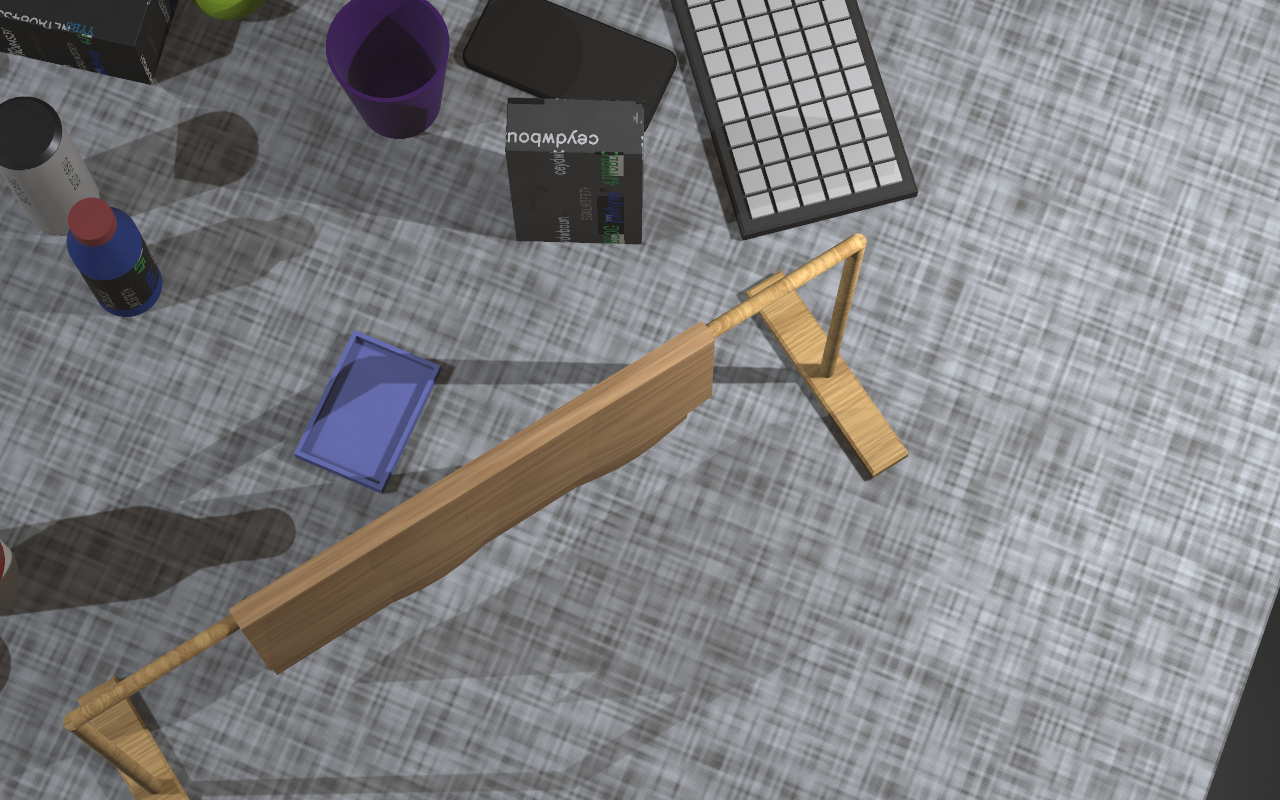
> What distance separates the box located at (576, 169) from the camera (feet)?
6
> what depth is the spot at pixel (685, 373) at
Answer in feet.
5
> The can located at (42, 163) — depth (feet)?
6
> So how far away from us is the spot at pixel (70, 554) in this picture (feet)?
6
> Say whether the cup located at (390, 62) is located less than 2.7 feet from the camera that shot this.
no
> Depth to the phone located at (567, 55), please. Answer in feet.
6
